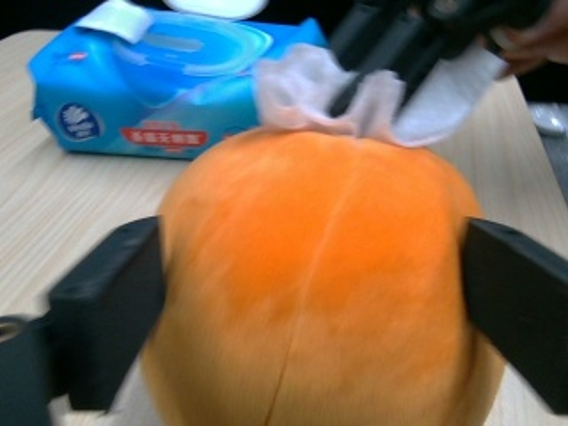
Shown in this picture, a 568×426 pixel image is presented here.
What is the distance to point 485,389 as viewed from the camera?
9.1cm

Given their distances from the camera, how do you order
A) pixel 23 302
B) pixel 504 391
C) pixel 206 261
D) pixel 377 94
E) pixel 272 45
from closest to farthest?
1. pixel 206 261
2. pixel 377 94
3. pixel 504 391
4. pixel 23 302
5. pixel 272 45

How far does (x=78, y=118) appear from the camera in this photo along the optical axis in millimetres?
259

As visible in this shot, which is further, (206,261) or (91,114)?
(91,114)

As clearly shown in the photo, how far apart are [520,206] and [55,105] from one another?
0.308 metres

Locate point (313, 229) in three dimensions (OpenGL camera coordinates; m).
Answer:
(0.007, -0.004, -0.093)

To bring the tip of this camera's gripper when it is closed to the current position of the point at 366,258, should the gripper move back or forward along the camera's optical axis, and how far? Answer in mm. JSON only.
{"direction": "back", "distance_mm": 23}

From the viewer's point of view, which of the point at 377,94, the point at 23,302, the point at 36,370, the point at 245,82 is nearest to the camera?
the point at 36,370

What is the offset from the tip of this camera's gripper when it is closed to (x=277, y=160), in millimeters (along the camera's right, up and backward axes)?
(-5, 11, -6)

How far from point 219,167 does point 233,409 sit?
58 mm

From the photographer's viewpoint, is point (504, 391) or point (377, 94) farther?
point (504, 391)

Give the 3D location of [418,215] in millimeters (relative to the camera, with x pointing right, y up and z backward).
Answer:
(32, -1, -92)

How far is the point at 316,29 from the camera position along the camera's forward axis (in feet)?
0.957

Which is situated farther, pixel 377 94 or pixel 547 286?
pixel 377 94

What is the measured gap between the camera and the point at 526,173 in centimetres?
26.1

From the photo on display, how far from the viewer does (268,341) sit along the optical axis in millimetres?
77

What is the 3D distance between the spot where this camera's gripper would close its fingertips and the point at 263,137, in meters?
0.019

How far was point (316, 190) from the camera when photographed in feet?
0.347

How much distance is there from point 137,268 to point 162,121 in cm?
19.3

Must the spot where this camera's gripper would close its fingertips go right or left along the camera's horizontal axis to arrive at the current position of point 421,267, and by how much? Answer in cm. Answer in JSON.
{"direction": "right", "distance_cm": 2.8}

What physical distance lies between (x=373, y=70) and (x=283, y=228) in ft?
0.200

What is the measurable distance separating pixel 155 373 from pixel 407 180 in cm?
7.8

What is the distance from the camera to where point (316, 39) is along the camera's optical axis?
11.19 inches

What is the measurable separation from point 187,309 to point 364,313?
0.039m

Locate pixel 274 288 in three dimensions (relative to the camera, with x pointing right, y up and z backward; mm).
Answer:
(-2, -18, -91)

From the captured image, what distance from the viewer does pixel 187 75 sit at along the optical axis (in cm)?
24.7

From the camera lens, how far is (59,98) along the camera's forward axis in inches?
9.98
